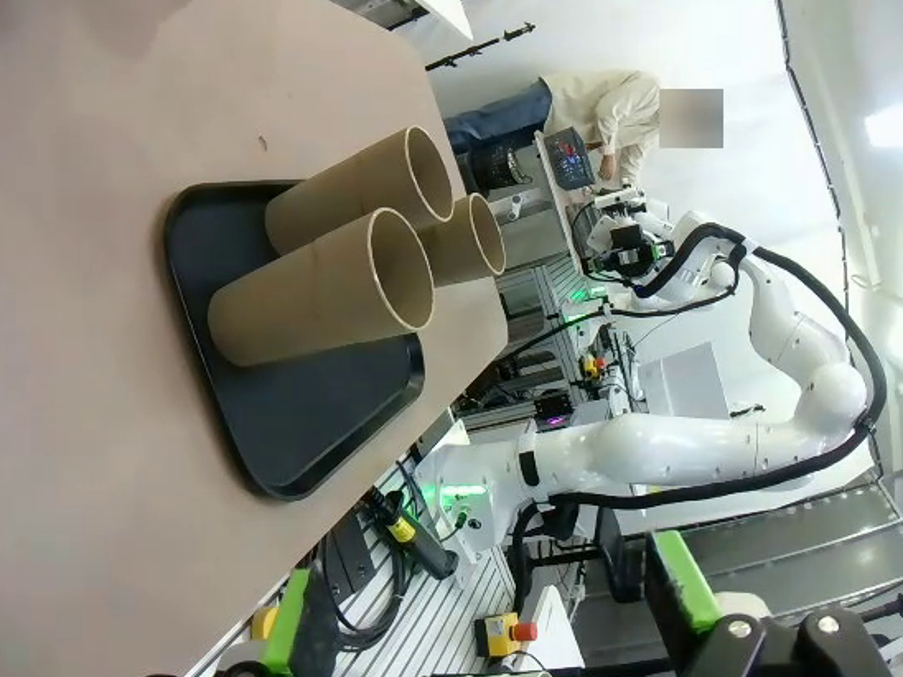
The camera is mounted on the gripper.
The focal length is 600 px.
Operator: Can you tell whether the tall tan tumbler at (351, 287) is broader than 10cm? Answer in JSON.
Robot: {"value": false}
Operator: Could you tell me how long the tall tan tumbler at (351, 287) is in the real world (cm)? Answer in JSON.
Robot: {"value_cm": 16.7}
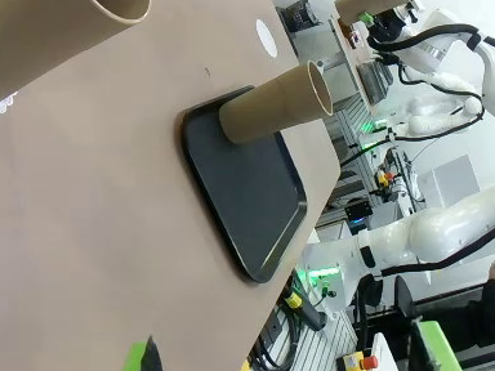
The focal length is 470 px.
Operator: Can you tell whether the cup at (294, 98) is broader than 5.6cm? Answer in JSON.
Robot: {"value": true}
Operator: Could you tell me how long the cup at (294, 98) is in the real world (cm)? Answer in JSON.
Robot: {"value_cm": 16.8}
